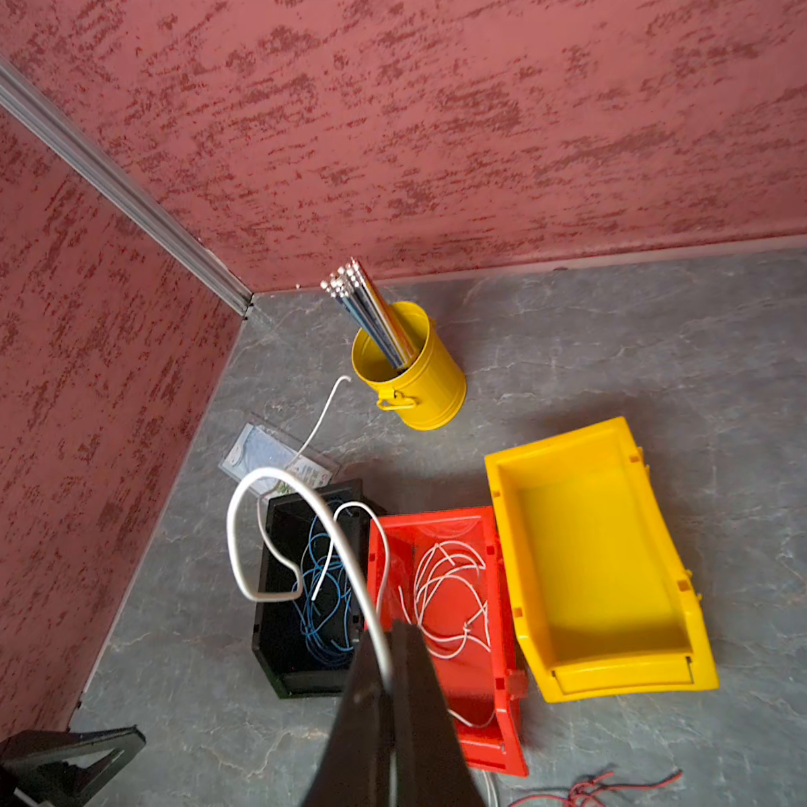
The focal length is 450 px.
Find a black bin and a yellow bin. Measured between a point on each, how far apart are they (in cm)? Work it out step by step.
Black bin: pixel (298, 676), depth ≈ 44.0 cm
Yellow bin: pixel (424, 393), depth ≈ 48.2 cm
Offset in the image plane ≈ 28.6 cm
Depth offset = 48.2 - 44.0 = 4.2 cm
Straight-line distance = sqrt(offset in the image plane^2 + depth offset^2) = sqrt(28.6^2 + 4.2^2) = 28.9 cm
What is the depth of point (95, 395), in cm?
68.4
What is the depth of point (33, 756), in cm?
28.3
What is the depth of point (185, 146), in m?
0.60
